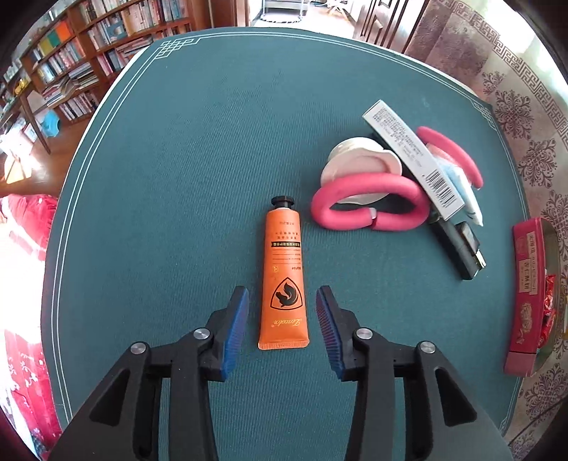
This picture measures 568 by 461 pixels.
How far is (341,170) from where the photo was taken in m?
0.148

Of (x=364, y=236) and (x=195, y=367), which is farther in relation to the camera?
(x=364, y=236)

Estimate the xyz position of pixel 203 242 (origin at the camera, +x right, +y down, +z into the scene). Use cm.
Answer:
(-6.0, 0.4, 16.5)

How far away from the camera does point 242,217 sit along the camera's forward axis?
0.172 metres

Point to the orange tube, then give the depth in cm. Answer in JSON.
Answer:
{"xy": [284, 276], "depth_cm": 14.3}

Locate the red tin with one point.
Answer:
(529, 294)

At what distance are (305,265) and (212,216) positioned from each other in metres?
0.083

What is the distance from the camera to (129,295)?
14.7 centimetres

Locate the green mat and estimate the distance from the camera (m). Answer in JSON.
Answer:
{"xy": [198, 170], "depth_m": 0.180}

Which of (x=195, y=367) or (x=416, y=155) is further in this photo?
(x=416, y=155)

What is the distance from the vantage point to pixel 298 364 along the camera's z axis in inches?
5.69

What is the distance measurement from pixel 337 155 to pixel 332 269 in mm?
85

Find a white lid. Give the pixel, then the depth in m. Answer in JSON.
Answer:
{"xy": [358, 163], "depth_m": 0.143}

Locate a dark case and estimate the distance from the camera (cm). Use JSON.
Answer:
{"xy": [461, 251], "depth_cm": 15.9}

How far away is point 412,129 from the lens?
0.210m

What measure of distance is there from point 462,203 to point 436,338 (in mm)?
128

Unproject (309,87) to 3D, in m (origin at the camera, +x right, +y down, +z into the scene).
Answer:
(0.035, -0.181, 0.215)

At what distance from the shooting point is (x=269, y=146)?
190 mm

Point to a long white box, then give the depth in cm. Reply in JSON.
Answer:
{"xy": [411, 159], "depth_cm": 14.5}

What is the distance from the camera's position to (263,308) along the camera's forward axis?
0.141m

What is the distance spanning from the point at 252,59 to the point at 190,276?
0.945 ft

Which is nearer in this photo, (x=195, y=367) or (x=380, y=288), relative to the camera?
(x=195, y=367)

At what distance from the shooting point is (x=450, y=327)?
156 millimetres
